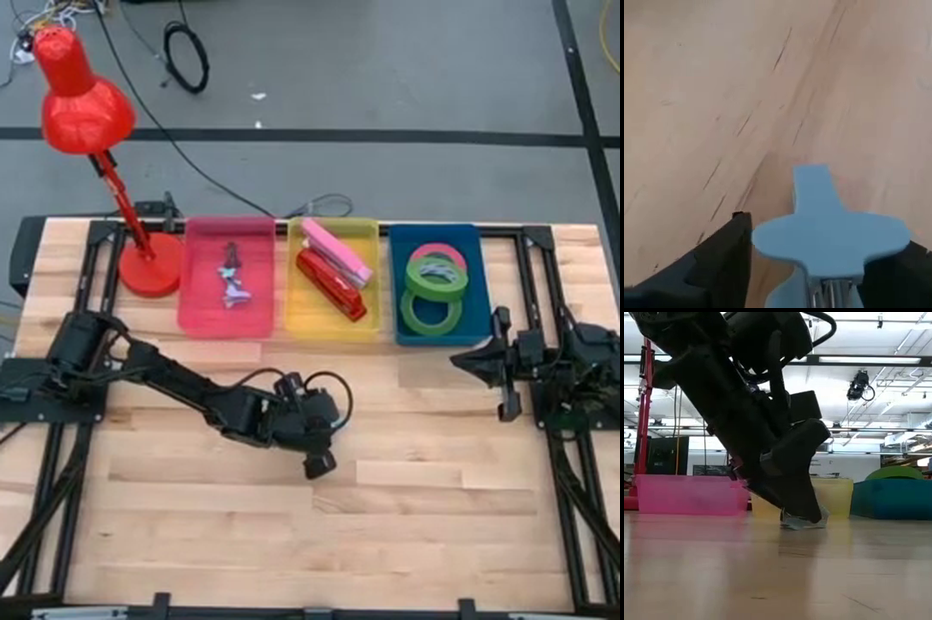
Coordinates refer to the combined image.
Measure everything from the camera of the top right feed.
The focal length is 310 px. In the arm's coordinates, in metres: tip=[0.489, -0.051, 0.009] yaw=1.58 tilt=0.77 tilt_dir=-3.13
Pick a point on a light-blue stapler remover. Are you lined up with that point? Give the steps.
Light-blue stapler remover: at (828, 244)
Spot straight below the gripper: (801, 229)
Error right in the picture ~ 0.003 m
Error up in the picture ~ -0.012 m
Picture right, in the arm's axes = (cos(yaw), sin(yaw)) = (cos(1.58), sin(1.58)) = (-0.009, 1.000)
Picture up, in the arm's axes = (-sin(yaw), cos(yaw)) = (-1.000, -0.009)
Move = error right * picture right + error up * picture up = 0.003 * (-0.009, 1.000) + (-0.012) * (-1.000, -0.009) = (0.012, 0.003) m
New position = tip + move = (0.489, -0.051) + (0.012, 0.003) = (0.501, -0.048) m
Length of the move = sqrt(0.012**2 + 0.003**2) = 0.012 m
Lined up (within 0.02 m)? 0.012 < 0.02, so yes
